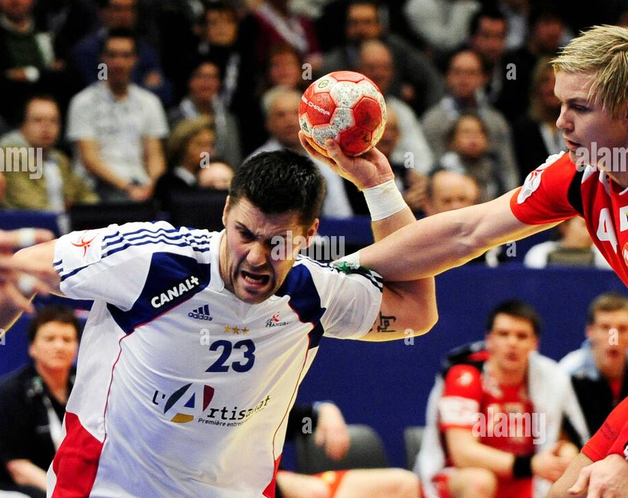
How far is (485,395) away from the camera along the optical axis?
7912mm

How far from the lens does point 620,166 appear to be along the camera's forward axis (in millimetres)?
4740

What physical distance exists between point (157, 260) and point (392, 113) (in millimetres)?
5675

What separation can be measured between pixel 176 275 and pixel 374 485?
11.3 feet

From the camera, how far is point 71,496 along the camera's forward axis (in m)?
4.64

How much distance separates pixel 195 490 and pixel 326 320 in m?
0.78

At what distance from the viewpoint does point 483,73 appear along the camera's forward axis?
11085 mm

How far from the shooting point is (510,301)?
318 inches

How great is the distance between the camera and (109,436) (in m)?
4.62

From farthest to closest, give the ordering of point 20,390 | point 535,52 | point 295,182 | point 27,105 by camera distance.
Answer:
point 535,52
point 27,105
point 20,390
point 295,182

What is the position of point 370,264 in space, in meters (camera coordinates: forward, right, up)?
(5.11, 0.22, -0.06)

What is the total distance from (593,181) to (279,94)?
5.01 metres

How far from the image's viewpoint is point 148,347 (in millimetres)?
4600

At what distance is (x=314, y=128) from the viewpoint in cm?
517

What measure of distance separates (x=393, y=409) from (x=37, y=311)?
2.44 meters

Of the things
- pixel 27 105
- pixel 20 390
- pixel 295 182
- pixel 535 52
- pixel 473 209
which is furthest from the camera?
pixel 535 52

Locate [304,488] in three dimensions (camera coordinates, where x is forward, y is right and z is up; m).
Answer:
(7.43, -0.06, -1.35)

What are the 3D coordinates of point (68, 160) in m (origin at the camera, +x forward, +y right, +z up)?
(9.77, -1.82, 0.66)

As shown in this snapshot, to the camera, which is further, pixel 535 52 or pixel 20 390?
pixel 535 52

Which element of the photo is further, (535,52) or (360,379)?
(535,52)

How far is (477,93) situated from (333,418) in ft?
15.4

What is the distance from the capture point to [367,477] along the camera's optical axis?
7713mm

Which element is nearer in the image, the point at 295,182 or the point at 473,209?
the point at 295,182
